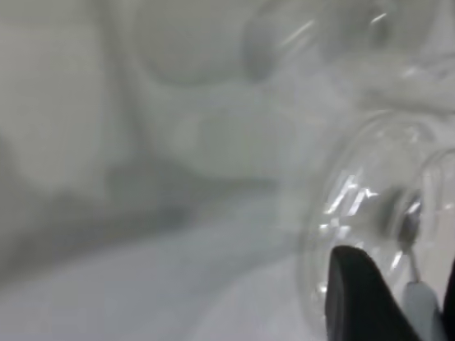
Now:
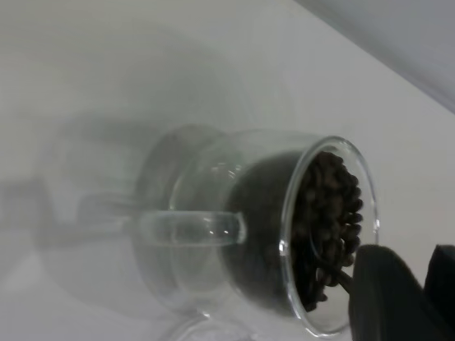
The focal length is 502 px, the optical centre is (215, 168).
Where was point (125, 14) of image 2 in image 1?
out of view
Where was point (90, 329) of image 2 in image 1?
[246, 141]
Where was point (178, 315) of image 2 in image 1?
[349, 118]
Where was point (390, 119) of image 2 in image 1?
out of view
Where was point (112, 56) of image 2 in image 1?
out of view
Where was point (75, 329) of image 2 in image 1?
[226, 142]
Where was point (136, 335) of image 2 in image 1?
[300, 148]
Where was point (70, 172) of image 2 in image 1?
out of view
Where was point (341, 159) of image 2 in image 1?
out of view
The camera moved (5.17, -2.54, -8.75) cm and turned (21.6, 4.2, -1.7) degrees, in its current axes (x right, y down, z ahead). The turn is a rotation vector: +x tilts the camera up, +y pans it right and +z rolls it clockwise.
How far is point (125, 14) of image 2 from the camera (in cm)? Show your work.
Same point in image 1: out of view, so can't triangulate
Depth by eye ≈ 24.0 cm
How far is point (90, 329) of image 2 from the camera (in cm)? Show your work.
Same point in image 1: (246, 141)
Lens distortion: small
Without the rotation = (246, 141) rotated by (-21.6, -4.2, 1.7) degrees = (207, 337)
Shift in x = 207 − 90 = 117 px
Pixels from centre = 207 − 215 = -8 px
Depth = (focal length × move right − pixels from centre × move ahead) ÷ shift = (502 × 5.17 − (-8) × (-8.75)) ÷ 117 = (2595.34 − 70) ÷ 117 = 2525.34 ÷ 117 = 21.6 cm
